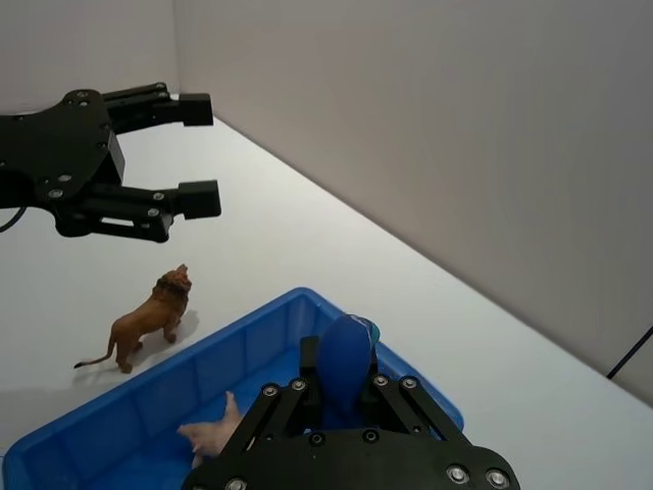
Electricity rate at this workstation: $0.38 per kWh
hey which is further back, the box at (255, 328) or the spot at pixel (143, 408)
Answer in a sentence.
The box at (255, 328) is the more distant one.
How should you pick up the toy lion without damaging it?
Grip it gently around the body.
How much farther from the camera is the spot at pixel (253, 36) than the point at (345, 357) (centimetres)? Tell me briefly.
51.3 cm farther.
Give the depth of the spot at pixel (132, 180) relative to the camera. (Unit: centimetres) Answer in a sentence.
The camera is 61.1 cm from the spot at pixel (132, 180).
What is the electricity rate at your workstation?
The electricity rate is $0.38 per kWh.
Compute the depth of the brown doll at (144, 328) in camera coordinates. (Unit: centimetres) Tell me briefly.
35.2 cm from the camera.
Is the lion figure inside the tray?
No, it's outside.
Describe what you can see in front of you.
A blue plastic tray sits on a white surface, with a small pinkish figure inside it and a rounded blue object between the dark gripper fingers. A brown toy lion stands on the surface beside the tray. Another black gripper reaches in from the left, and plain pale walls are behind.
